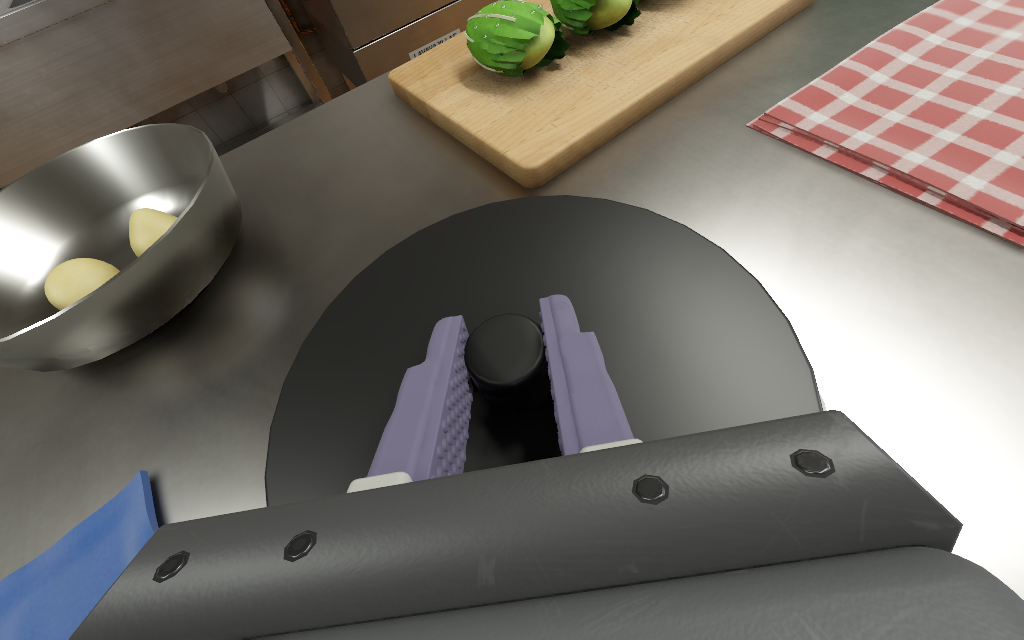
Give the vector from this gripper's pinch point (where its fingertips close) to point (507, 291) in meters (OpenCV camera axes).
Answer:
(0.000, -0.016, 0.023)

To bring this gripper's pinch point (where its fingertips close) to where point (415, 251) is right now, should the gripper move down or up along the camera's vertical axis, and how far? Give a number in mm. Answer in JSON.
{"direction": "up", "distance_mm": 36}

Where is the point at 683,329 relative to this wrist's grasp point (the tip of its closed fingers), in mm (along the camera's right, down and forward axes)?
(64, 0, -2)

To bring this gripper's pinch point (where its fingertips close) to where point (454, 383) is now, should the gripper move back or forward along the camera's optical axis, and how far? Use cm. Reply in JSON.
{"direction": "back", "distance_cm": 3.6}

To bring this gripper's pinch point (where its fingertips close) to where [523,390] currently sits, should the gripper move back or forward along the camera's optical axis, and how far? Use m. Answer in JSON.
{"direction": "back", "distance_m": 0.020}

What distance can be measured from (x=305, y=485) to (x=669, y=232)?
17.0cm

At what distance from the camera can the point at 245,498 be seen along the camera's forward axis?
23.6 cm

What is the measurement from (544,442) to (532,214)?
10.8 centimetres

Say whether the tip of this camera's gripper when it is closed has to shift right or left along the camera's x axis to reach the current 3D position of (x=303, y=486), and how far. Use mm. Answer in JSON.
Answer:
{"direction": "left", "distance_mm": 70}

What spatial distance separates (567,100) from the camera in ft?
1.16

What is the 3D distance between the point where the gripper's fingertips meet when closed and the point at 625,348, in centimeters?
4.3

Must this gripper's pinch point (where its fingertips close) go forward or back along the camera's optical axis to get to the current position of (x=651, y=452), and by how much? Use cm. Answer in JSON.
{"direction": "back", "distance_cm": 9.1}

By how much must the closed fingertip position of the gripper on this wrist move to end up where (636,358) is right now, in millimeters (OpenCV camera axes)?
(46, 10, -4)

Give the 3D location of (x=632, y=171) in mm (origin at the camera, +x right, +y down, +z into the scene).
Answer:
(93, -114, 323)

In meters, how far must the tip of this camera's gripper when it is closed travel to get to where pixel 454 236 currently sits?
0.07

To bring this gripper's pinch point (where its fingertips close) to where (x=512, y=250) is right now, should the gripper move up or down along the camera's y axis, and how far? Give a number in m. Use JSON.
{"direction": "up", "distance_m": 0.035}

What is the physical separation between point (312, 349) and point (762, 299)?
7.03 inches

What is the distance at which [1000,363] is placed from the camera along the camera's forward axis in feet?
0.66

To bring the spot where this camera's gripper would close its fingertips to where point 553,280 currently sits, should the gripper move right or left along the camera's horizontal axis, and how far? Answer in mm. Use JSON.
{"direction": "right", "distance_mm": 19}

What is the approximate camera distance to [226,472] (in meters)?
0.25
